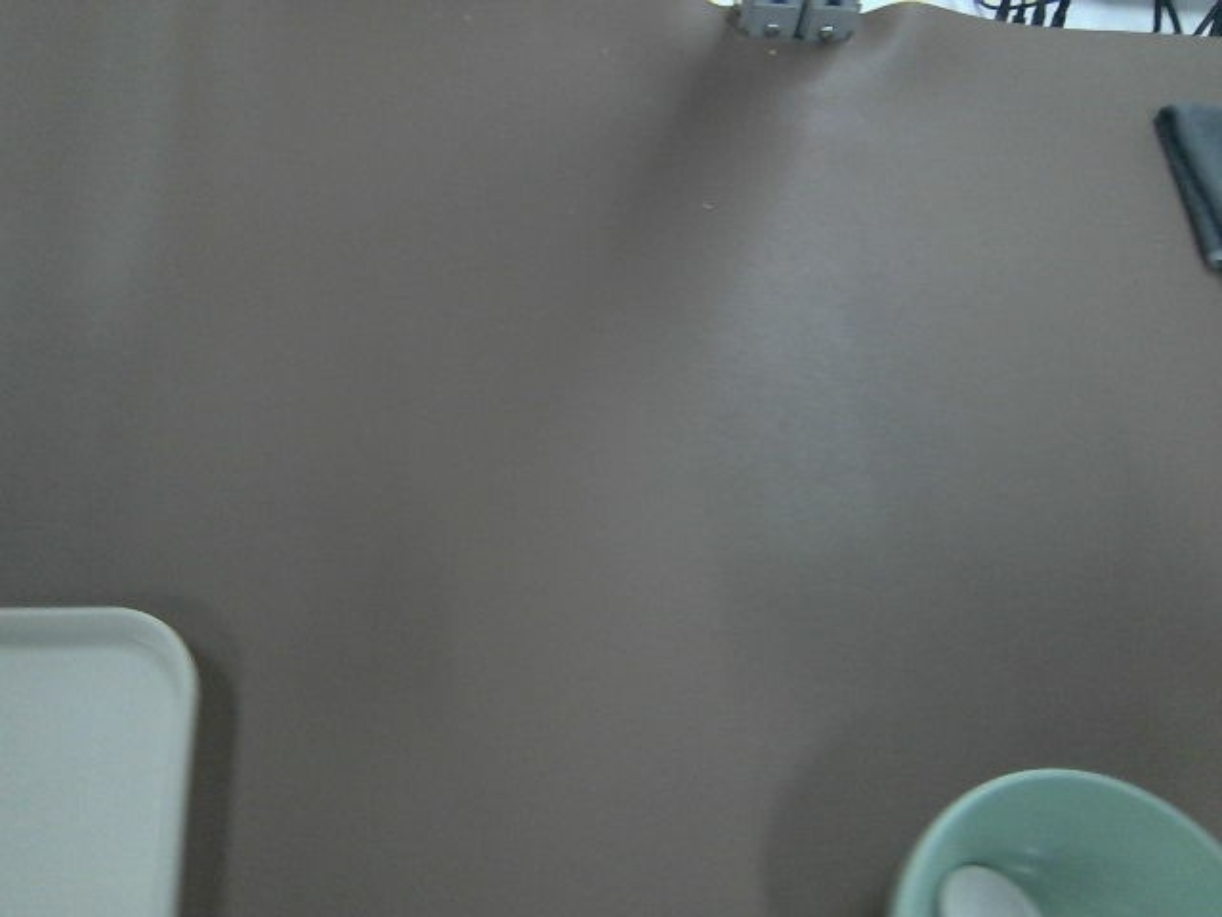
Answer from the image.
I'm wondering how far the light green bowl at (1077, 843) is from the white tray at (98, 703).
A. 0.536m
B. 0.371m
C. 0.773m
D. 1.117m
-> B
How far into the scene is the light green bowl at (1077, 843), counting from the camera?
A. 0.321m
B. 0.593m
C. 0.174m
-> A
